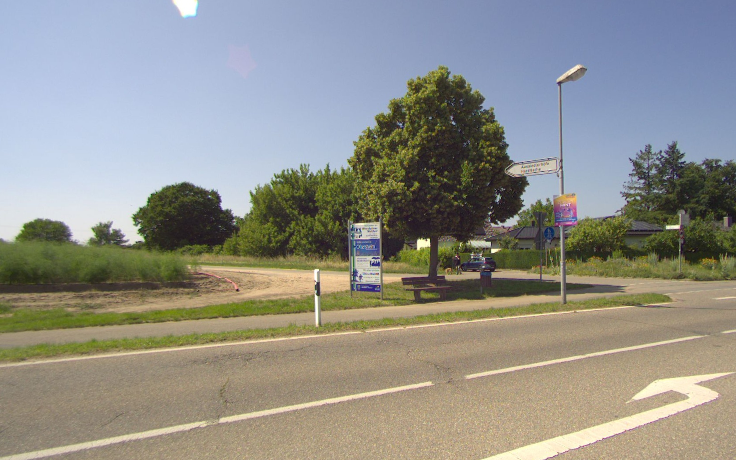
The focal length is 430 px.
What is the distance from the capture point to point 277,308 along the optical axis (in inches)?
496

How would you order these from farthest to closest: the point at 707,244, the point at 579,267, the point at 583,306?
the point at 707,244 → the point at 579,267 → the point at 583,306

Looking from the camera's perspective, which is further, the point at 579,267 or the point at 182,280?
the point at 579,267

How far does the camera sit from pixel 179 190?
7656 centimetres

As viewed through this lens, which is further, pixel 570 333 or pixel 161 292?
pixel 161 292

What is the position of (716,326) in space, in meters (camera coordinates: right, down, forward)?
(6.68, 1.78, 8.16)

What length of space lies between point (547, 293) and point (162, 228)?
70612mm

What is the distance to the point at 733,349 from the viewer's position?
6.42 m

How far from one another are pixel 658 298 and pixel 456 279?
9.71 m

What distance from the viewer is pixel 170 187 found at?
74.4 m

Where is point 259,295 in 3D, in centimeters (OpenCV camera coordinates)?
(-385, 223, 1532)

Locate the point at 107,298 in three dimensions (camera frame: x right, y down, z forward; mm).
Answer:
(-8607, 2200, 14357)

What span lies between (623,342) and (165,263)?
17.1 m

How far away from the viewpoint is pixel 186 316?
11.2 metres

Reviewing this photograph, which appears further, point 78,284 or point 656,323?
point 78,284

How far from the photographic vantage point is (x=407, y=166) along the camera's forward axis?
17.9 meters

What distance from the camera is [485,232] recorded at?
7290cm

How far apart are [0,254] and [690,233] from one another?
4795cm

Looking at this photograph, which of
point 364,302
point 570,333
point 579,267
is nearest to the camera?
point 570,333

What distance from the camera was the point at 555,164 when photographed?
40.4 feet

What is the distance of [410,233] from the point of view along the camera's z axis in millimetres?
17898

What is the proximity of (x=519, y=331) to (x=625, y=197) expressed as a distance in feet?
277

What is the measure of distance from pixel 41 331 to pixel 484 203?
16.5 metres
